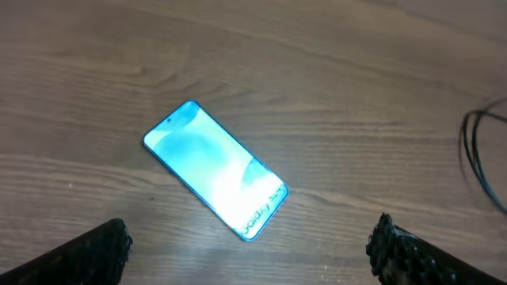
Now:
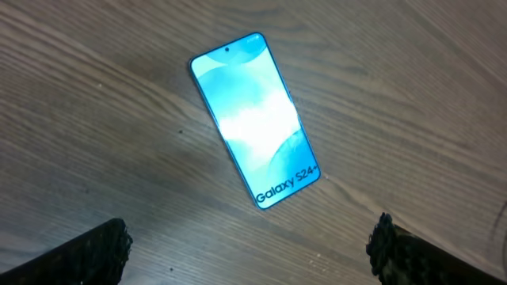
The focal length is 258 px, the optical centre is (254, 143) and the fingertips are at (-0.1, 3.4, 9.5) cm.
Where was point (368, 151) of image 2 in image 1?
[320, 156]
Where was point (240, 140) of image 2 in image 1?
[206, 186]
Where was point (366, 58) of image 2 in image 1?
[282, 89]
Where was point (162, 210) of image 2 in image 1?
[155, 279]
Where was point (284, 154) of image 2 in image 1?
[249, 183]
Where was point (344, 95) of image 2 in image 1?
[277, 121]
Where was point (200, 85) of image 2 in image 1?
[157, 154]
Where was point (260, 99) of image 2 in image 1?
[209, 148]
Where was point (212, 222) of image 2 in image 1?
[208, 273]
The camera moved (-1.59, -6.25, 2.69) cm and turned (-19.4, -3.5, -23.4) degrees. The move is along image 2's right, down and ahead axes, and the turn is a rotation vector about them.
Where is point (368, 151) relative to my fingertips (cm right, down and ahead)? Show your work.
Same point in image 1: (320, 156)
Lens distortion: small
With the camera's turn undone = (320, 156) rotated by (19.4, 3.5, 23.4) degrees = (346, 99)
Parallax in y = 99 - 151 = -52 px
Pixels from centre = 99 - 143 = -44 px
Depth = (focal length * move down - pixels from centre * move ahead) / parallax = (258 * (-6.25) - (-44) * 2.69) / (-52) = (-1612.5 - (-118.36)) / (-52) = -1494.14 / (-52) = 28.7 cm
Right of the camera ≈ 12.8 cm
Down from the camera ≈ 1.0 cm
Offset = (right, down, depth) - fingertips = (12.8, 1.0, 28.7) - (-0.1, 3.4, 9.5) = (12.9, -2.4, 19.2) cm
Between the fingers? no
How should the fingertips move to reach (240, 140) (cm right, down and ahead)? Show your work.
Same point in image 1: (206, 186)
Lens distortion: small
With the camera's turn undone = (206, 186) rotated by (19.4, 3.5, 23.4) degrees = (226, 81)
Parallax in y = 81 - 140 = -59 px
Pixels from centre = 81 - 143 = -62 px
Depth = (focal length * move down - pixels from centre * move ahead) / parallax = (258 * (-6.25) - (-62) * 2.69) / (-59) = (-1612.5 - (-166.78)) / (-59) = -1445.72 / (-59) = 24.5 cm
Right of the camera = (x - centre x) * depth / focal length = (240 - 254) * 24.5 / 258 = -1.3 cm
Down from the camera = (y - centre y) * depth / focal length = (140 - 143) * 24.5 / 258 = -0.3 cm
Offset = (right, down, depth) - fingertips = (-1.3, -0.3, 24.5) - (-0.1, 3.4, 9.5) = (-1.2, -3.7, 15.0) cm
Between the fingers? no
